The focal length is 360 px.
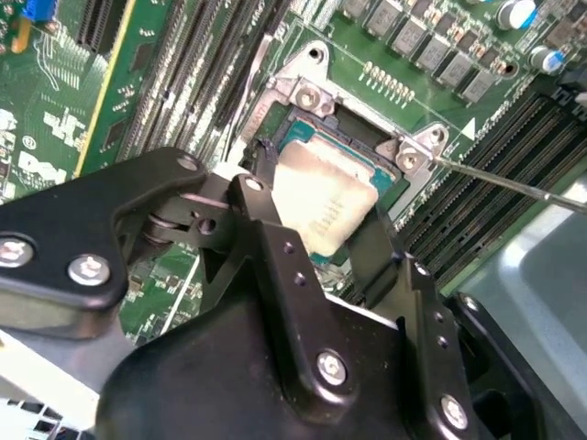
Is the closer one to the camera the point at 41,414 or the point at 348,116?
the point at 348,116

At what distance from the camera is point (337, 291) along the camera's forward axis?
183mm

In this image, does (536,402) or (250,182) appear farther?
(250,182)

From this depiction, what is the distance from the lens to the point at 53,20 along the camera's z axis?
0.409 ft

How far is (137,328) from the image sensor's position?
0.205 meters

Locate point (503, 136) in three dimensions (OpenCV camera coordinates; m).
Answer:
(0.080, -0.031, 0.137)

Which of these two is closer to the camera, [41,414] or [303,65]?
[303,65]

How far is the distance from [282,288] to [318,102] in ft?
0.270

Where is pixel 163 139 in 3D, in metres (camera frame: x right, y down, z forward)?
(-0.051, -0.031, 0.143)

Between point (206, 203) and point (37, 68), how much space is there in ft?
0.304

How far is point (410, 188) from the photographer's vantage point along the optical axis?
153mm

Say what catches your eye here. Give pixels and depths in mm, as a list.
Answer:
- socket (372, 148): 145 mm
- thin lever rod (514, 183): 104 mm
- cpu (323, 204): 153 mm

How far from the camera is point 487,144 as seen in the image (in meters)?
0.143

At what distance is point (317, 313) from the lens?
0.073 m

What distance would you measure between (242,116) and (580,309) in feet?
0.474

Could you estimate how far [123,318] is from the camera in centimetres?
20.1

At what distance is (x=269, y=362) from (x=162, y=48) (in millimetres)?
111

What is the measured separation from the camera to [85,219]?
0.071 m
